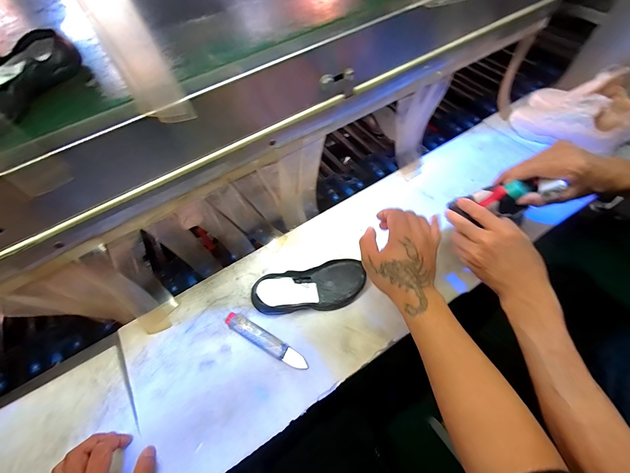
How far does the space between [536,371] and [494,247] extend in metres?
0.16

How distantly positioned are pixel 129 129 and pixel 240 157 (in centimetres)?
13.9

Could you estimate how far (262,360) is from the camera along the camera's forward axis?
0.46 meters

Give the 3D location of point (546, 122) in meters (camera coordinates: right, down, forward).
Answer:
(0.538, -0.263, 0.639)

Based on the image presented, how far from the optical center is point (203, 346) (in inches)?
19.01

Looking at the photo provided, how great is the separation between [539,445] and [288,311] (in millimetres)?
353

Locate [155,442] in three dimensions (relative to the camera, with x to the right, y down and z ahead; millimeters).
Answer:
(-240, 310, 413)

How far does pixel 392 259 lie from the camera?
359mm

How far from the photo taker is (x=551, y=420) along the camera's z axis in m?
0.32

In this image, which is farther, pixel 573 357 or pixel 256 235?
pixel 256 235

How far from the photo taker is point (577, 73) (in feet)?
2.24

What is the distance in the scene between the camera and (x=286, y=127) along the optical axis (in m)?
0.41

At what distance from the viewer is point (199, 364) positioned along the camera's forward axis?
0.47 meters

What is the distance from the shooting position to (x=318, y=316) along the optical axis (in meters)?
0.49

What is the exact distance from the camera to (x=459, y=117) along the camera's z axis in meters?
0.89

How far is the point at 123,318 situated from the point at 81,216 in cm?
25.6

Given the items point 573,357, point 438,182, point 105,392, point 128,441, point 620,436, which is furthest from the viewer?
point 438,182

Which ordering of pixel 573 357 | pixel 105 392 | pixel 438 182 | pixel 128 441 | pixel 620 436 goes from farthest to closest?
pixel 438 182, pixel 105 392, pixel 128 441, pixel 573 357, pixel 620 436

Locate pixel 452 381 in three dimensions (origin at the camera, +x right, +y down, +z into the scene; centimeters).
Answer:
(15.7, 16.6, 31.5)

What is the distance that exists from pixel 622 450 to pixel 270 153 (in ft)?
1.74

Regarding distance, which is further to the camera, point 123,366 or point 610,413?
point 123,366

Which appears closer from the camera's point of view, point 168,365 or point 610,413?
point 610,413

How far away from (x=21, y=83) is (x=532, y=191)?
2.254 ft
